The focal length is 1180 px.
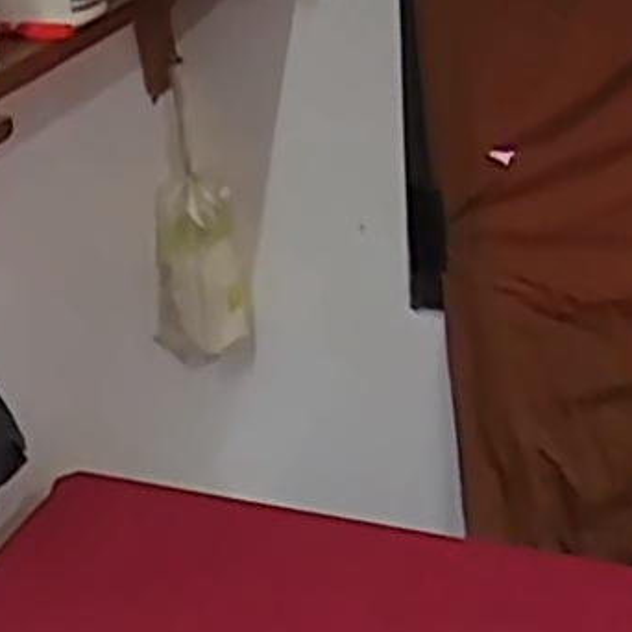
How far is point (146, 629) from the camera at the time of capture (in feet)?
3.27

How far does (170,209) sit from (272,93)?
0.18 metres

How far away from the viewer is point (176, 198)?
141.7cm

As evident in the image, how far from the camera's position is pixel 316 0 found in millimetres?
1313

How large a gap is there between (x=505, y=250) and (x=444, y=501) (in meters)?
0.48

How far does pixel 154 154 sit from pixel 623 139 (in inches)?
21.13

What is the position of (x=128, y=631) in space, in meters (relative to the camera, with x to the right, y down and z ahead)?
(-0.162, 0.272, 0.996)

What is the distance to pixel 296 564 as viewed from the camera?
39.12 inches

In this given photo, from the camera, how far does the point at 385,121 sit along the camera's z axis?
1.34 m

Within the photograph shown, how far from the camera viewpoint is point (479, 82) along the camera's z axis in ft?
4.18

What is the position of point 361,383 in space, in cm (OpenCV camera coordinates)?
(6.2, 9.3, 162.3)

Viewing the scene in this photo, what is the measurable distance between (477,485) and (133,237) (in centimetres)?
54.4

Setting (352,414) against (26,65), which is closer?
(26,65)

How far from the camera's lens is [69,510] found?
3.406ft

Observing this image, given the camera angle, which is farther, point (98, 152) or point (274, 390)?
point (274, 390)

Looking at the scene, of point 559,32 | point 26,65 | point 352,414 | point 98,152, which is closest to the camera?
point 26,65

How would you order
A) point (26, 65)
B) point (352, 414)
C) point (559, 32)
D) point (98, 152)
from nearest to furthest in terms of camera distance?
point (26, 65), point (559, 32), point (98, 152), point (352, 414)

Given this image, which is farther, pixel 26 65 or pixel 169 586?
pixel 169 586

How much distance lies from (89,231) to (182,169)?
0.14 m

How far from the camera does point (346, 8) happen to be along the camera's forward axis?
130.0 centimetres

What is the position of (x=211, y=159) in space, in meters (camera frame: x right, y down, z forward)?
(-0.127, -0.189, 1.440)

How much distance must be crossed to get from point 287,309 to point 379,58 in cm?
40.9

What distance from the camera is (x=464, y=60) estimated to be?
4.151 feet
